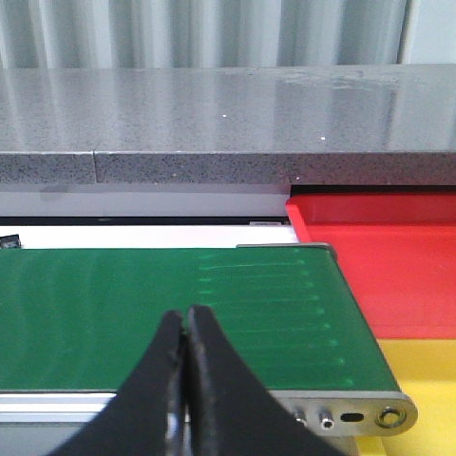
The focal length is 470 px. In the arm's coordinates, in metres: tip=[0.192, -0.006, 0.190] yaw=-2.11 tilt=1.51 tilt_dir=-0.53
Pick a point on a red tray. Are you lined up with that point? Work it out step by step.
Red tray: at (414, 267)
Going straight down, the gripper lands: below the image
Offset right in the image ≈ 0.211 m
Offset up in the image ≈ 0.312 m
Image right, in the arm's axes = (cos(yaw), sin(yaw)) = (cos(-2.11), sin(-2.11)) = (-0.513, -0.858)
Image up, in the arm's axes = (-sin(yaw), cos(yaw)) = (0.858, -0.513)
Move = offset right × image right + offset up × image up = 0.211 × (-0.513, -0.858) + 0.312 × (0.858, -0.513) = (0.159, -0.341) m
Target = tip + move = (0.192, -0.006) + (0.159, -0.341) = (0.351, -0.347) m
Distance to move = √(0.159² + (-0.341)²) = 0.376 m
Lined up (within 0.02 m)? 0.376 ≥ 0.02, so no
